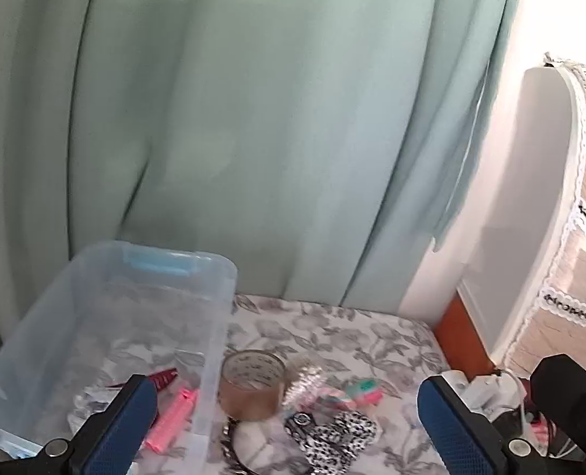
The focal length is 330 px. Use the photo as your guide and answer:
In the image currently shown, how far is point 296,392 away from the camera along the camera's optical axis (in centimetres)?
37.9

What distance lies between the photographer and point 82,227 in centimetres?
40.9

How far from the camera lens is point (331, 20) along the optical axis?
13.93 inches

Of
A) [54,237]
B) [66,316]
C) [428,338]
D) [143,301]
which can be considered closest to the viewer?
[66,316]

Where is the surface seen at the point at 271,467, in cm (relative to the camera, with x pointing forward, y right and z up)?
(31.1, -2.4, -26.1)

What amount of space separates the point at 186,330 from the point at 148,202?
0.208 m

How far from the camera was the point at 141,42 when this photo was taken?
0.341 m

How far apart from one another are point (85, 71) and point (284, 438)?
20.59 inches

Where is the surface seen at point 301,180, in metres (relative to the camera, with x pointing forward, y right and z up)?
(0.462, 0.012, 0.080)

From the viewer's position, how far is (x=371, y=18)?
348mm

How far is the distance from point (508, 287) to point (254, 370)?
394 millimetres

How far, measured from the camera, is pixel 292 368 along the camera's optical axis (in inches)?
18.06

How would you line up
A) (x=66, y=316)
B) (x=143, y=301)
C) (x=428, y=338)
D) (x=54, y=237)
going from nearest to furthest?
(x=66, y=316) < (x=54, y=237) < (x=143, y=301) < (x=428, y=338)

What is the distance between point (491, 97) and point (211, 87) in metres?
0.374

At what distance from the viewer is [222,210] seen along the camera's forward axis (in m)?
0.467

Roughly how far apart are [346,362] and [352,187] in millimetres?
270

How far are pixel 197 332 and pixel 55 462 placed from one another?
18.16 inches

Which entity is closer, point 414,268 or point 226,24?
point 226,24

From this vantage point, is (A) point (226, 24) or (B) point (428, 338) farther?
(B) point (428, 338)

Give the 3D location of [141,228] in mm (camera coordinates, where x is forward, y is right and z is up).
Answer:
(472, -233, 19)

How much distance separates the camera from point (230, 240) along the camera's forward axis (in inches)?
19.70

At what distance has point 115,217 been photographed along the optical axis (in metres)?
0.442
